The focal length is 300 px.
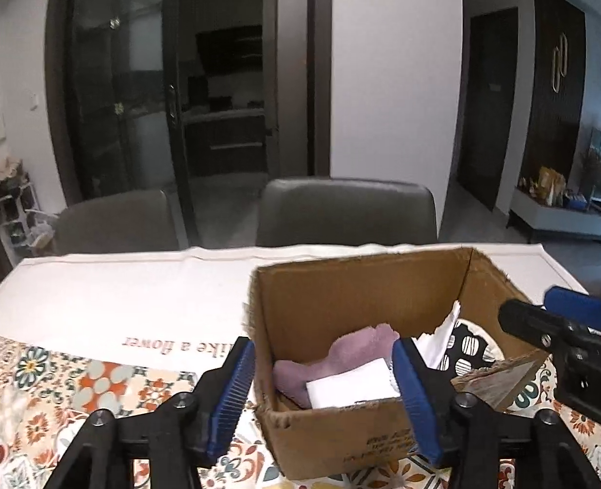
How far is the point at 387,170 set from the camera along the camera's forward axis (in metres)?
1.300

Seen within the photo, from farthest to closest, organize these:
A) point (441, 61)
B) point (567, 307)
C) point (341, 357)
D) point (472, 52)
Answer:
point (472, 52)
point (441, 61)
point (341, 357)
point (567, 307)

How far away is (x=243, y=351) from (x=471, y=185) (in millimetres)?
3401

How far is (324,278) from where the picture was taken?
271mm

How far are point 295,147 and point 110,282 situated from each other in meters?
1.110

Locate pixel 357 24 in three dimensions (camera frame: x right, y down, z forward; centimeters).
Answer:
(21.1, -91.4, 97.3)

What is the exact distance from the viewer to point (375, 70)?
107.1 cm

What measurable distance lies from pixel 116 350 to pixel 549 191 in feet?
8.494

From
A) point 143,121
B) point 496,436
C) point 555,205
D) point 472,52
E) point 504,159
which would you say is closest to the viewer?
point 496,436

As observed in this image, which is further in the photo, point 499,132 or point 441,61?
point 499,132

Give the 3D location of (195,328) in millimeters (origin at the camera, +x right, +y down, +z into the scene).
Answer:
(-152, 117, 397)

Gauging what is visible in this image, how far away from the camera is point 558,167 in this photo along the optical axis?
1847mm

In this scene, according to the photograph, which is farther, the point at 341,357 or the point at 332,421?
the point at 341,357

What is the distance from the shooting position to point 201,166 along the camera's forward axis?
3.197 metres

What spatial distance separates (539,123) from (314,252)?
242.3cm

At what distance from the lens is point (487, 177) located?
99.32 inches

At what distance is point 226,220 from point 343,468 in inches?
87.54

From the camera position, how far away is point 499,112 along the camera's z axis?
2139 mm

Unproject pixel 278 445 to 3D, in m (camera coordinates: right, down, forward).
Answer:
(-0.016, 0.125, 0.157)

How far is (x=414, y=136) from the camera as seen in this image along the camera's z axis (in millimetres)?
1208

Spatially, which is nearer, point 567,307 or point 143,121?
point 567,307

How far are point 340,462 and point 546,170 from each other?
8.317ft

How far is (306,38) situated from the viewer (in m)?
1.083
